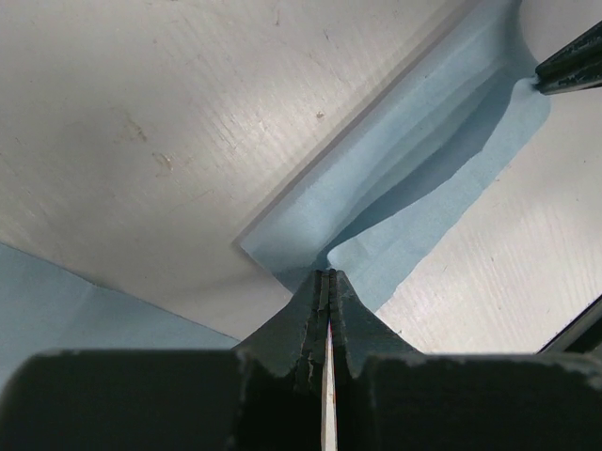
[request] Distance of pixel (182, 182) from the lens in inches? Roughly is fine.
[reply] 5
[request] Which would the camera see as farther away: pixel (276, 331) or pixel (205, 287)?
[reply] pixel (205, 287)
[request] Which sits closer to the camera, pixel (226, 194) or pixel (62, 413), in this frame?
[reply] pixel (62, 413)
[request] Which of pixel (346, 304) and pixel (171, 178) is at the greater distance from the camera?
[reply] pixel (171, 178)
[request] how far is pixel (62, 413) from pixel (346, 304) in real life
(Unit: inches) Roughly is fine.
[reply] 3
